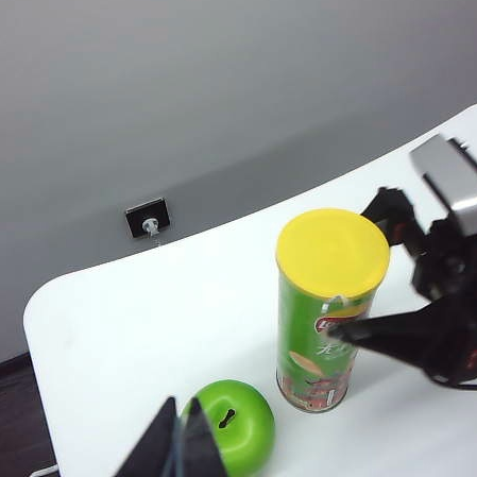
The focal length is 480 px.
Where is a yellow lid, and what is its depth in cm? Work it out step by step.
Location: (330, 253)
Endpoints: (276, 253), (389, 253)
Size in pixels = 389 - 276 = 113 px
Real size: about 7.0 cm
Distance from the camera = focal length * real size / size in pixels = 480 * 7.0 / 113 = 29.7 cm
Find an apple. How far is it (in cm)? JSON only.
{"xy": [238, 413], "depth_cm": 38.7}
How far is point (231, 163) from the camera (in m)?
1.011
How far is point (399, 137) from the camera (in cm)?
118.8
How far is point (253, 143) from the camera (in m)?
0.998
